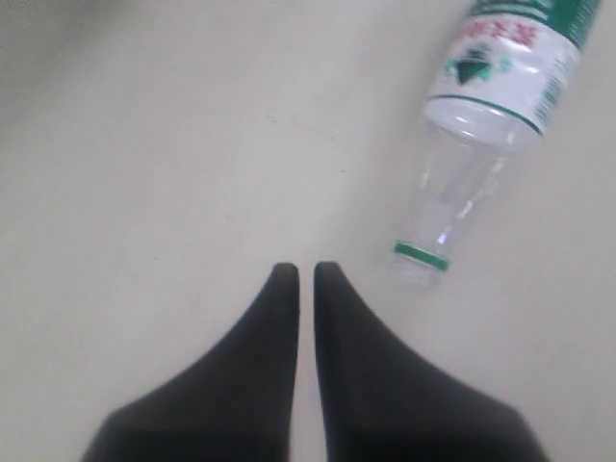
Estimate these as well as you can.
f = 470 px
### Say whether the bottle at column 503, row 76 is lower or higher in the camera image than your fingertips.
higher

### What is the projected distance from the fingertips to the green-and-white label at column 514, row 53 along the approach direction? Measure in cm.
17.5 cm

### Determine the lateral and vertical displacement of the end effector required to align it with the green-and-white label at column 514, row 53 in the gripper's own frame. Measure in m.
0.112 m to the right, then 0.060 m up

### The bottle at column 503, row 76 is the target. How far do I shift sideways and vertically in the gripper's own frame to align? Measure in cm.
10.7 cm to the right, then 4.8 cm up

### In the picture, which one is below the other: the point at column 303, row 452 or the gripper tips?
the point at column 303, row 452

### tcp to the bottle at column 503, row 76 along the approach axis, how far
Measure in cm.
17.0 cm

